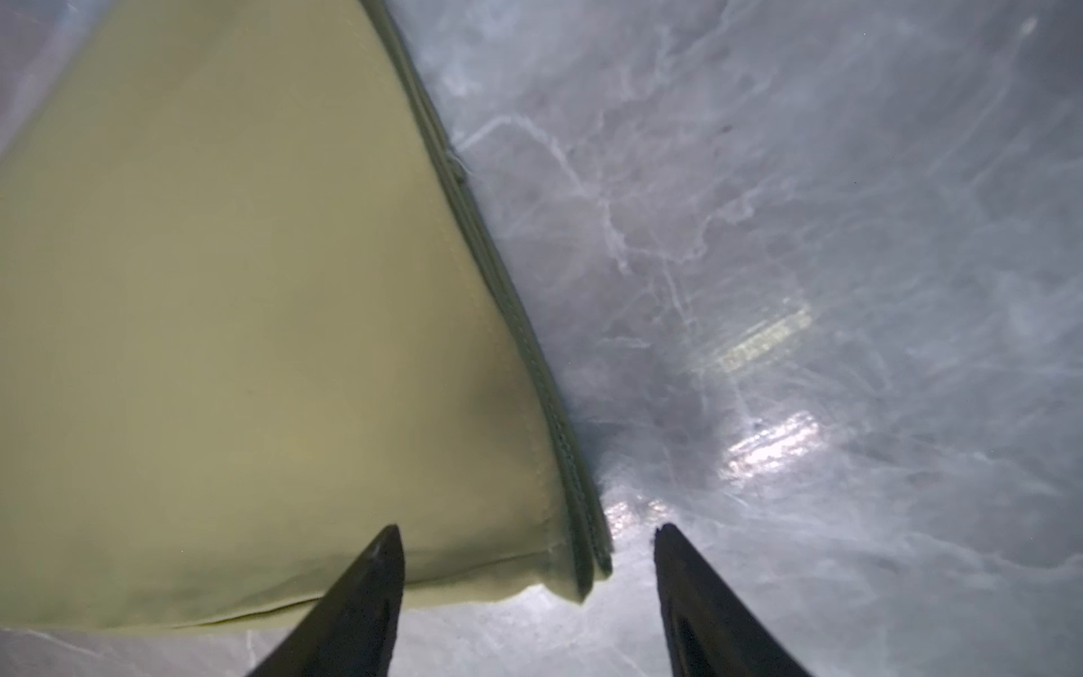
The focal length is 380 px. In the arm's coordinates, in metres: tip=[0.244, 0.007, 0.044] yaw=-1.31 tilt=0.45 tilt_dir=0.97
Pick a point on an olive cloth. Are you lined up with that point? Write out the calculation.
Olive cloth: pixel (276, 379)
Where the gripper would land: (554, 476)
Error right in the image ≈ -0.105 m
Error up in the image ≈ 0.025 m
Image right, in the arm's axes = (cos(yaw), sin(yaw)) = (cos(-1.31), sin(-1.31)) = (0.258, -0.966)
Image up, in the arm's axes = (-sin(yaw), cos(yaw)) = (0.966, 0.258)
Move = error right × image right + error up × image up = -0.105 × (0.258, -0.966) + 0.025 × (0.966, 0.258) = (-0.003, 0.108) m
Target = tip + move = (0.244, 0.007) + (-0.003, 0.108) = (0.241, 0.115) m
Length of the move = √((-0.003)² + 0.108²) = 0.108 m
Lined up (within 0.02 m)? 0.108 ≥ 0.02, so no
